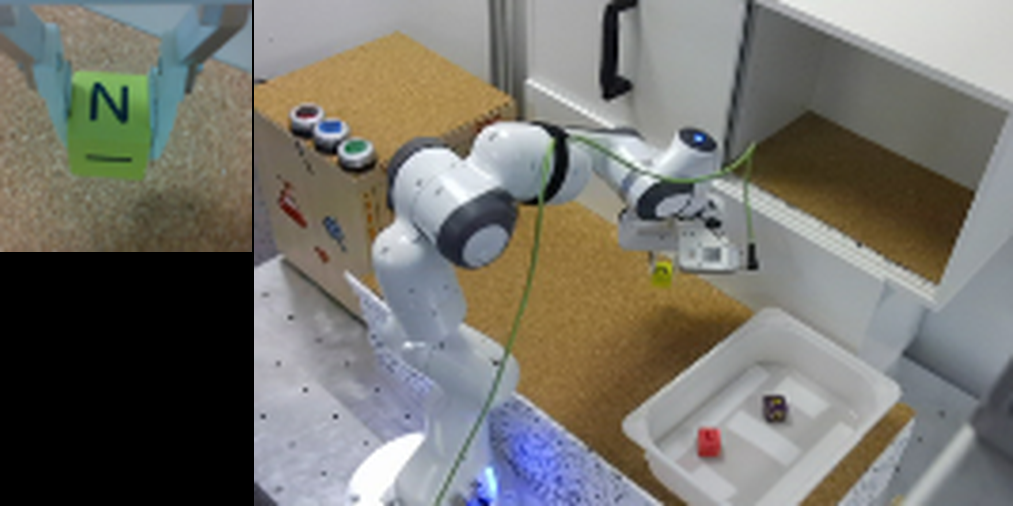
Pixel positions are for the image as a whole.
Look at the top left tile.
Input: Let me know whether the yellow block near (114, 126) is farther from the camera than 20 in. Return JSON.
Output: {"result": false}
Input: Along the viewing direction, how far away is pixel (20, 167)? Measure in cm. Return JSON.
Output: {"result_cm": 26.7}
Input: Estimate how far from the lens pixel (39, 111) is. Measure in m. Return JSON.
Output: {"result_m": 0.294}
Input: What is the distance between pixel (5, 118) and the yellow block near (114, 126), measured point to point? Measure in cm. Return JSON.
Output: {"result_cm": 15.0}
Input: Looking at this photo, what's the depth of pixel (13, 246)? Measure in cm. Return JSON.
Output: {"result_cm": 23.5}
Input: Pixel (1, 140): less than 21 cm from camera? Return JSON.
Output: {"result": false}
